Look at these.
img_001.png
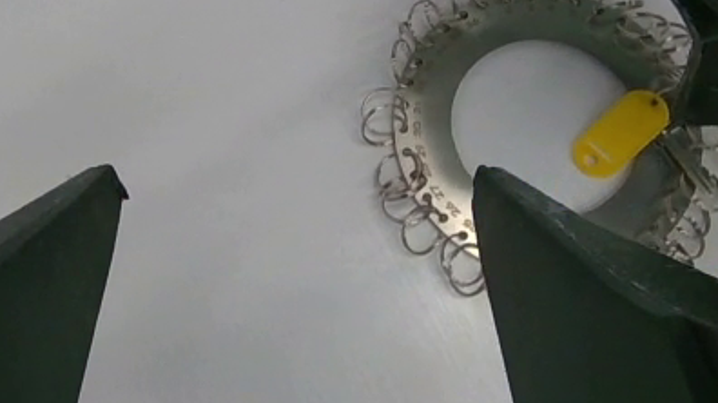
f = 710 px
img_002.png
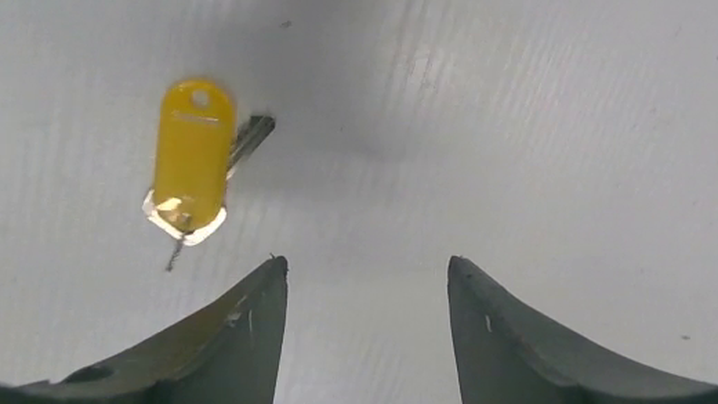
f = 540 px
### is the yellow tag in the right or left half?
Left.

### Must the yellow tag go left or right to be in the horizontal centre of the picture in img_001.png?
Left.

